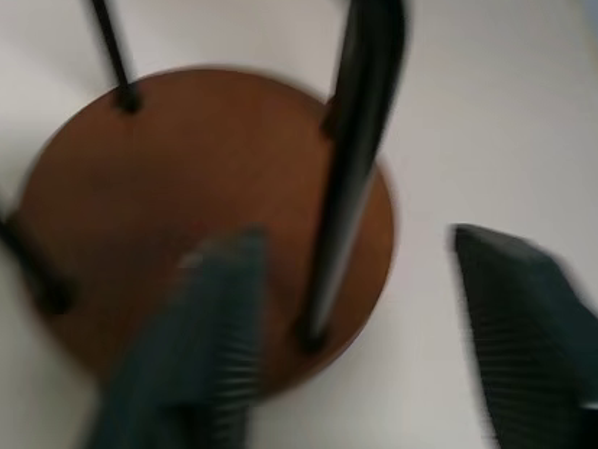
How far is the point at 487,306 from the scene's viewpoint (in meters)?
0.087

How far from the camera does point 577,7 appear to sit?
237 millimetres

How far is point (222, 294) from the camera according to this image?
0.077m

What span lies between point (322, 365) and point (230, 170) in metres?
0.065

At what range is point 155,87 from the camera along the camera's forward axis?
0.180 meters

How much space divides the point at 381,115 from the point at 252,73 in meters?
0.125

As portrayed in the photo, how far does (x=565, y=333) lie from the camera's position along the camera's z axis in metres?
0.067

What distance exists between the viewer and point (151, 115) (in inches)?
6.88

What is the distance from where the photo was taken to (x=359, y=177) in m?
0.078

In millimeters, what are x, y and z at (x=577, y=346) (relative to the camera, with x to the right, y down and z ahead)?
(32, 14, 66)

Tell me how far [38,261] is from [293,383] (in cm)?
6.2

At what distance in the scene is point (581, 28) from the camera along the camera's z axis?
0.230 metres

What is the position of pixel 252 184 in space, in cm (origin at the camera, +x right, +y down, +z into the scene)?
(-1.4, -1.2, 16.7)

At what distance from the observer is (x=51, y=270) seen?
0.129m

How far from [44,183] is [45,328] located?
0.042 m

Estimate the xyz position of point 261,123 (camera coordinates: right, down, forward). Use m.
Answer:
(-0.012, -0.032, 0.179)
